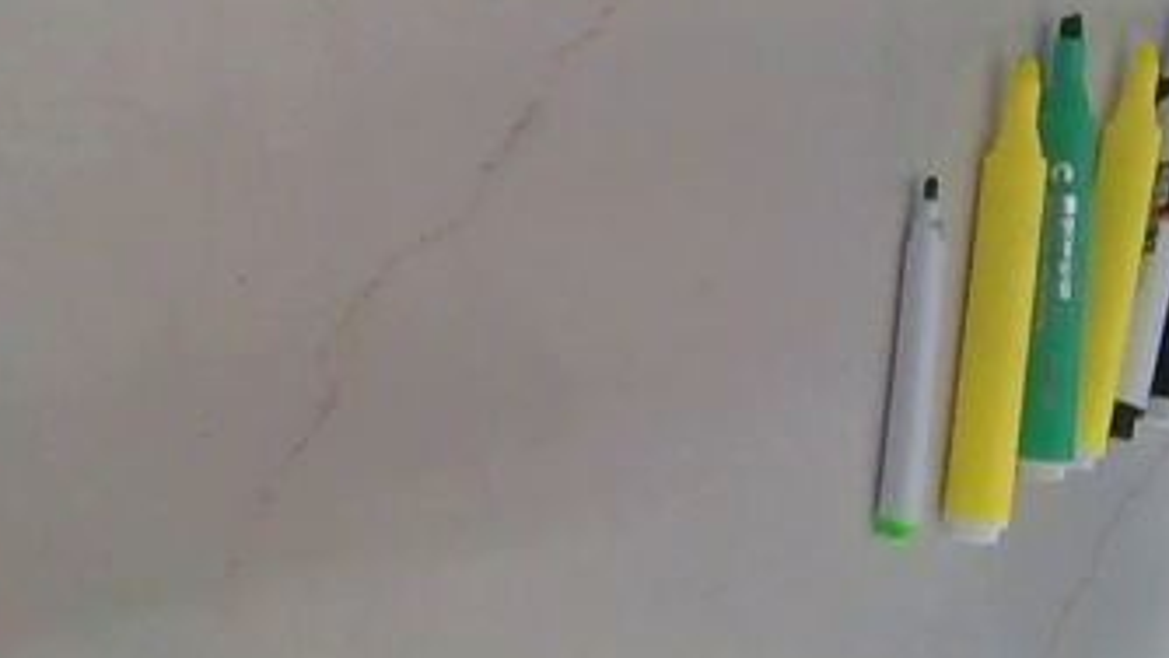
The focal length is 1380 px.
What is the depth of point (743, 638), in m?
0.305
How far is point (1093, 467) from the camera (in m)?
0.405
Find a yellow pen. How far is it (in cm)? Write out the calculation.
Position in the image: (1013, 190)
Edges: (974, 541), (1024, 57)
Size in pixels = sqrt((1024 - 974)^2 + (541 - 57)^2) = 487 px
Real size ≈ 12.4 cm
Depth = focal length * real size / size in pixels = 1380 * 12.4 / 487 = 35.1 cm
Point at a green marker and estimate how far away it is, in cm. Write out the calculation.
Position in the image: (1065, 113)
Edges: (1047, 478), (1075, 17)
Size in pixels = sqrt((1075 - 1047)^2 + (478 - 17)^2) = 462 px
Real size ≈ 12.2 cm
Depth = focal length * real size / size in pixels = 1380 * 12.2 / 462 = 36.4 cm
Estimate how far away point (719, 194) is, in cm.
28.9
